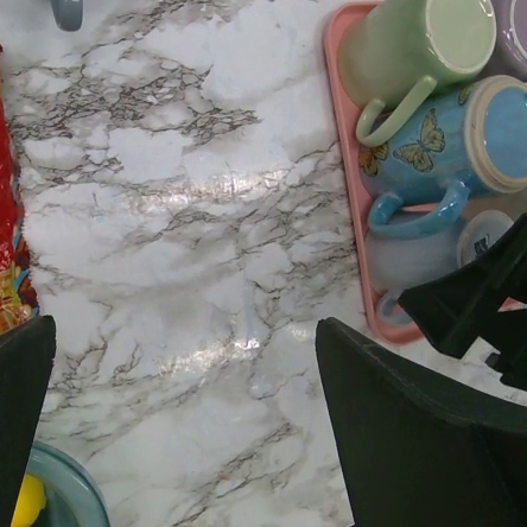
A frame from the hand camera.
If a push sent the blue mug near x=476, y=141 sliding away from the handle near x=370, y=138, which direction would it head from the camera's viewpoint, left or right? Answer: Right
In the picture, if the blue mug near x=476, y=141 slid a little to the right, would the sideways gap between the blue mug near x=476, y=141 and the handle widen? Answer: Yes
